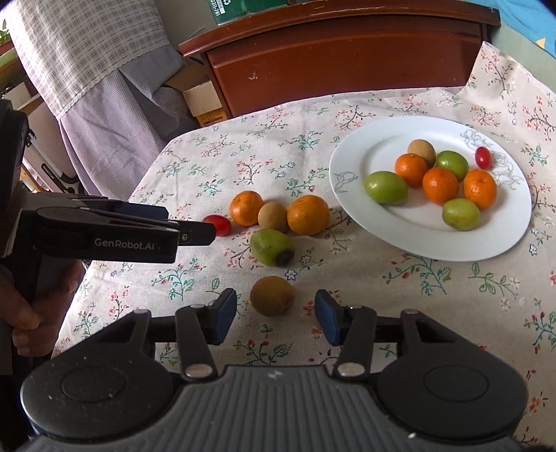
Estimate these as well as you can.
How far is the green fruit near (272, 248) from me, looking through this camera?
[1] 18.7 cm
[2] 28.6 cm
[1] 18.7 cm
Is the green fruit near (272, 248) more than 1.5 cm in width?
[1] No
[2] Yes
[2] Yes
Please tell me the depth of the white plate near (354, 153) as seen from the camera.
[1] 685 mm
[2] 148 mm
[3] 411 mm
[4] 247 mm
[4] 247 mm
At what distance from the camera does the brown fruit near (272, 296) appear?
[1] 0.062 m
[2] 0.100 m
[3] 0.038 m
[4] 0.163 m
[4] 0.163 m
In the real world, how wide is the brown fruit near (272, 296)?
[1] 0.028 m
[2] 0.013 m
[1] 0.028 m
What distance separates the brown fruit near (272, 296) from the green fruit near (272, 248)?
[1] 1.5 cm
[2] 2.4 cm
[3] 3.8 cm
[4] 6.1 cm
[3] 3.8 cm
